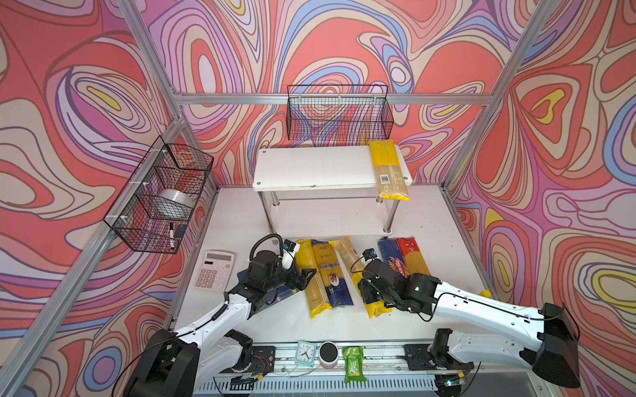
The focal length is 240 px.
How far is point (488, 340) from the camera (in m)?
0.558
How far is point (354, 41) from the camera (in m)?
0.812
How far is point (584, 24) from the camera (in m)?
0.624
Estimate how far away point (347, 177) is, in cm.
77.1
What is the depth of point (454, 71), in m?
0.898
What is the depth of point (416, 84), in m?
0.919
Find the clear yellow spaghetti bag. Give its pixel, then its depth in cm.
(391, 181), 72.7 cm
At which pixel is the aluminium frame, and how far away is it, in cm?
(186, 99), 90.6 cm
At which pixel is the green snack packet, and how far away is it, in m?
(354, 355), 0.744 m
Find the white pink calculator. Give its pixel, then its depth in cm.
(214, 275), 90.4 cm
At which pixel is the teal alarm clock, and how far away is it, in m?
(305, 352), 0.742 m
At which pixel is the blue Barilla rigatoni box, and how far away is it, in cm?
(285, 290), 82.1 cm
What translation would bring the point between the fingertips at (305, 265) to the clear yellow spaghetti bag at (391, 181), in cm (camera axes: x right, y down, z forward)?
26.4, -27.9, -12.0
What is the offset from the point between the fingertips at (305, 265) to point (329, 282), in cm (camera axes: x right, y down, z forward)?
8.5, 7.0, 3.6
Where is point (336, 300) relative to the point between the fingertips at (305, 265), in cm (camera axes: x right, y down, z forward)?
10.7, 12.2, -0.1
